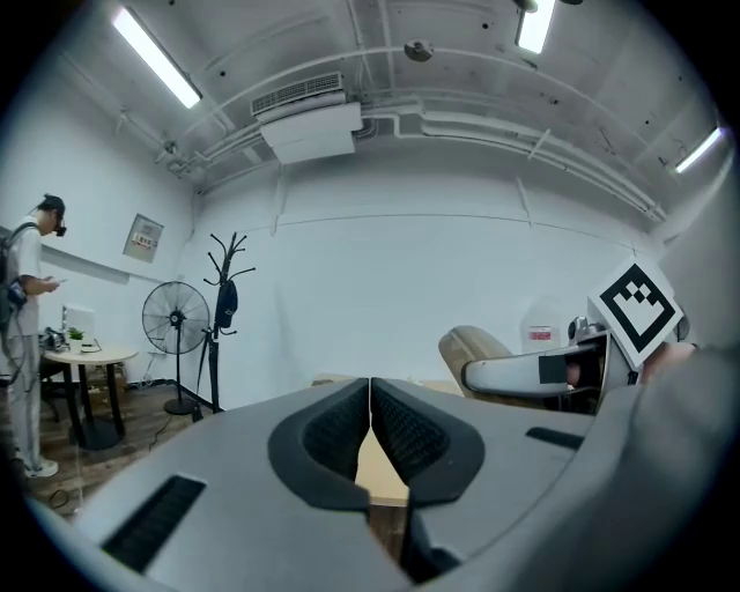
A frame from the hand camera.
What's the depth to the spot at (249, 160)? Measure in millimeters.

Roughly 1892 mm.

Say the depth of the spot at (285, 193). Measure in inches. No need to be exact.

Roughly 76 in.

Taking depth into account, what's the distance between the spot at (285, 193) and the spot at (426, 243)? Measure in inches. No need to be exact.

Roughly 71 in.

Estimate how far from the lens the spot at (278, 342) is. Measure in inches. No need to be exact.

Roughly 61 in.

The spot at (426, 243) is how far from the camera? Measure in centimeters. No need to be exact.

Roughly 161 cm.

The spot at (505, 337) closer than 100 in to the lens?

Yes.

